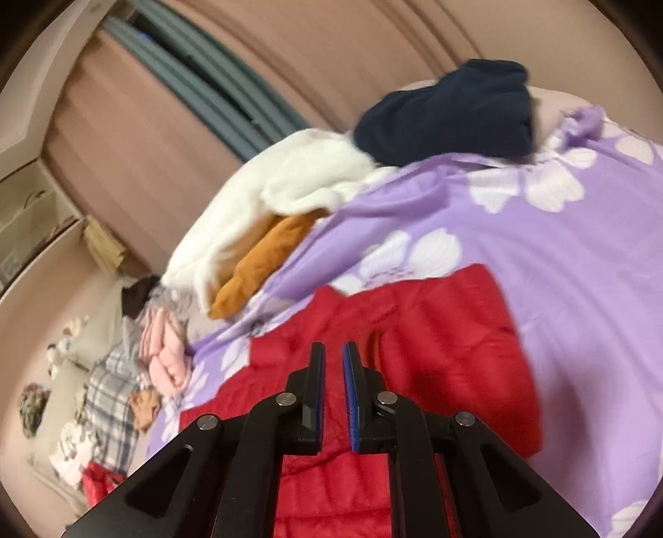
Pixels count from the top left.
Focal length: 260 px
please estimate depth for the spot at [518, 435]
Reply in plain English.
Somewhere near 9.4 cm.

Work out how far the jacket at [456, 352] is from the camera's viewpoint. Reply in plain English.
I'd estimate 14.9 cm.

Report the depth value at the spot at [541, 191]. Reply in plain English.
Estimated at 20.8 cm.

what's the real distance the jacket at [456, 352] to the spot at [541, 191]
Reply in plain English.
Looks like 23.2 cm.

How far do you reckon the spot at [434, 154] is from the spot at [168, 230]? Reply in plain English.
Looks like 136.5 cm.

